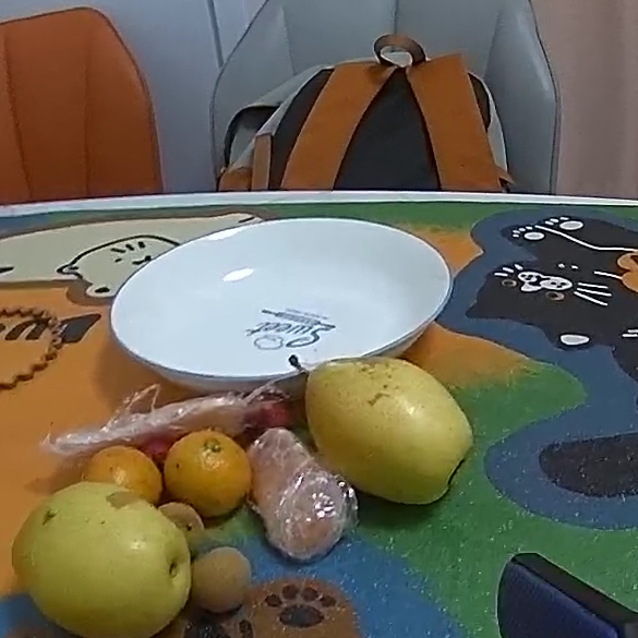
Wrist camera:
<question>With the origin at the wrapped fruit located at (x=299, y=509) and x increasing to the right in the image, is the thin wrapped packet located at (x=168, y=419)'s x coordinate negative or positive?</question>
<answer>negative</answer>
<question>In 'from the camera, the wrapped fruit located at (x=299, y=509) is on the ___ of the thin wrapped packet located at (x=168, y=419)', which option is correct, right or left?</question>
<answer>right</answer>
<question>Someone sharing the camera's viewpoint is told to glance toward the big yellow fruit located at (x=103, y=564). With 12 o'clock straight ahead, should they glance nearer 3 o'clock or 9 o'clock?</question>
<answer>9 o'clock</answer>
